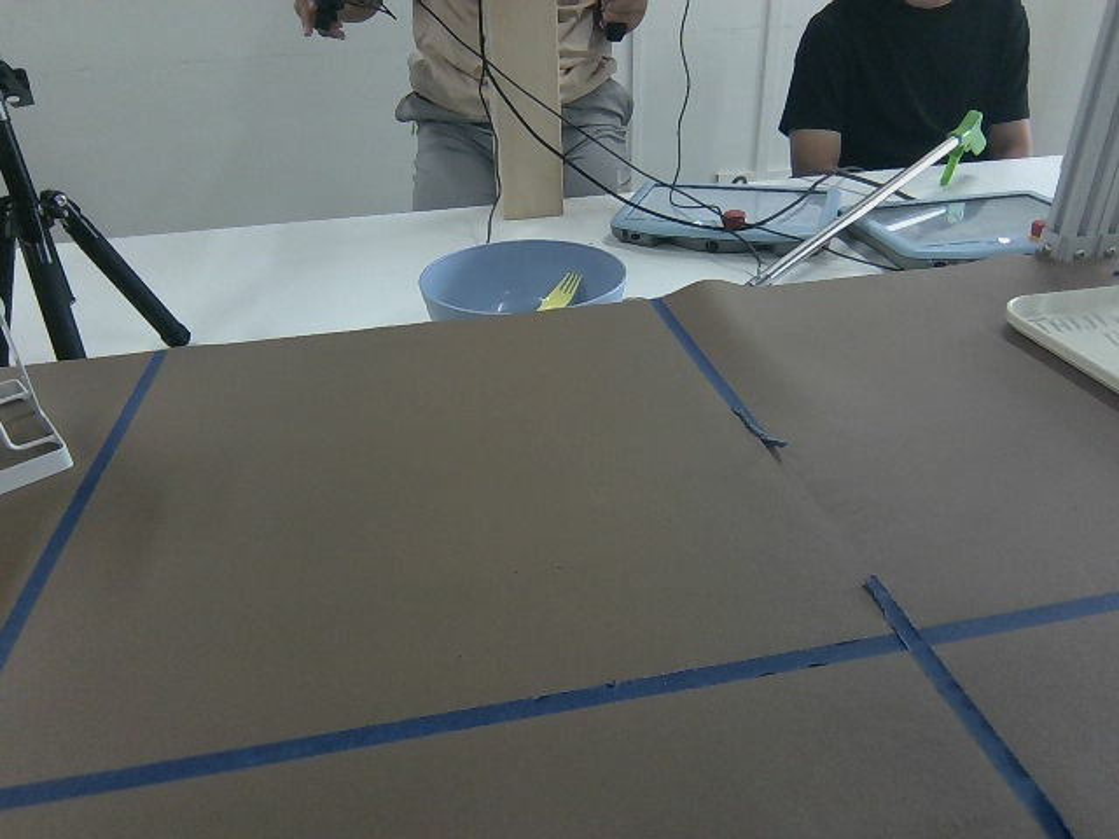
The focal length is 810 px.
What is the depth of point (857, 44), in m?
1.497
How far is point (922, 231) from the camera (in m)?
1.040
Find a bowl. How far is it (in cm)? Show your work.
Position in the image: (502, 278)
Edge pixels: (420, 287), (623, 266)
Size in pixels = √((623 − 420)² + (287 − 266)²) = 204 px
Actual size ≈ 19.6 cm
Depth = focal length × actual size ÷ size in pixels = 810 × 19.6 ÷ 204 = 77.8 cm
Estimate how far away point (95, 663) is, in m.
0.359
